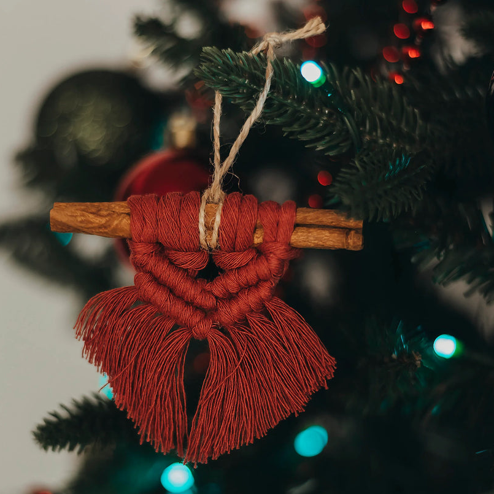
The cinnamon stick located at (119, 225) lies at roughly 7.8 inches from the camera.
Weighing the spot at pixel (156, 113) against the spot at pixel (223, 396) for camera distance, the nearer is the spot at pixel (223, 396).
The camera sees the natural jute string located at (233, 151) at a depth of 7.4 inches.
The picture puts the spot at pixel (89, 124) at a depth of 9.7 inches.
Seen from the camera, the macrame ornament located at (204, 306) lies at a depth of 7.7 inches.
